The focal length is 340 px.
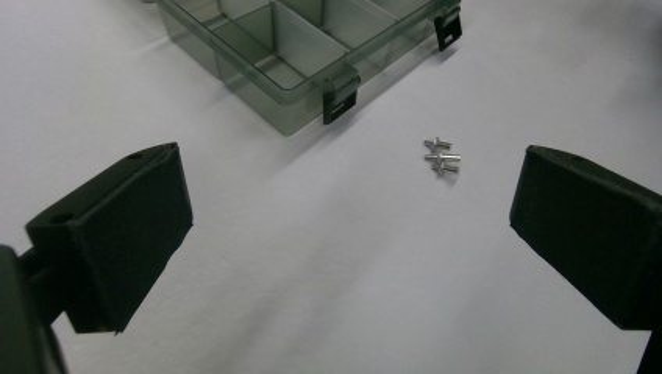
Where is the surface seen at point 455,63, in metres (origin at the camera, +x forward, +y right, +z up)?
(0.264, 0.097, 0.097)

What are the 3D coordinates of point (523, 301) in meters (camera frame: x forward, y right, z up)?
(0.173, 0.099, -0.059)

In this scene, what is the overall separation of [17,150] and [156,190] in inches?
6.74

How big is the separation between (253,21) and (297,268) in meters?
0.151

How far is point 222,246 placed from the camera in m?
0.169

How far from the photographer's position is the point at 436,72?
255mm

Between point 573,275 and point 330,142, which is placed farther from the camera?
point 330,142

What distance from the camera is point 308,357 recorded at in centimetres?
14.8

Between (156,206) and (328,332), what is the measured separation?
0.106 m

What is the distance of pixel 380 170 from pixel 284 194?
5.8 cm

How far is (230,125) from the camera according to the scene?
20.9 cm

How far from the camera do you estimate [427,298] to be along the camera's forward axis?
16.7 centimetres

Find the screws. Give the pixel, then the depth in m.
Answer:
(442,158), 0.208 m

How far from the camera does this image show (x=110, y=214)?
0.202 feet

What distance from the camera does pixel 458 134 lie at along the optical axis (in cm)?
22.6

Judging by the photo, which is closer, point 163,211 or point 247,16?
point 163,211

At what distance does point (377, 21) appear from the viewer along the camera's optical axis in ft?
0.735

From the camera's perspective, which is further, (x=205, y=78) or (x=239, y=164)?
(x=205, y=78)

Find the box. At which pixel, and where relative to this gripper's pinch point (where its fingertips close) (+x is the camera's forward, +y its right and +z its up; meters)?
(297, 47), offset (0.113, -0.027, 0.087)
